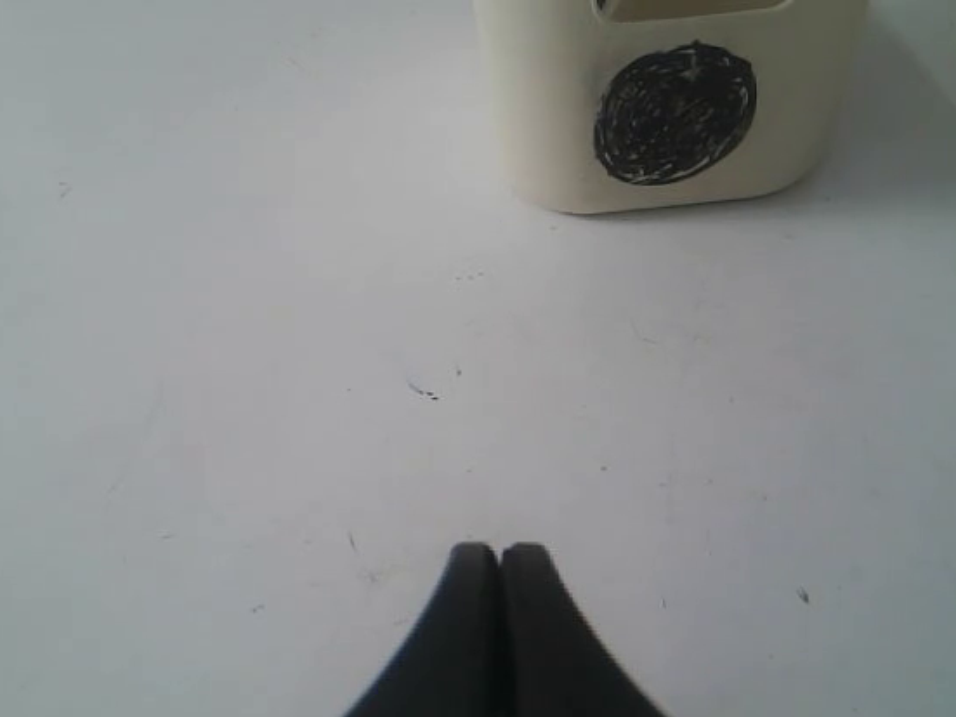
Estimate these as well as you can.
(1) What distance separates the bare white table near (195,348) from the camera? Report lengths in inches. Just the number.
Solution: 13.8
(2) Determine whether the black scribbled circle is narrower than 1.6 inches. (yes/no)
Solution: No
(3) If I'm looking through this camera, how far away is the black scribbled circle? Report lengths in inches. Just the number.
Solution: 13.9
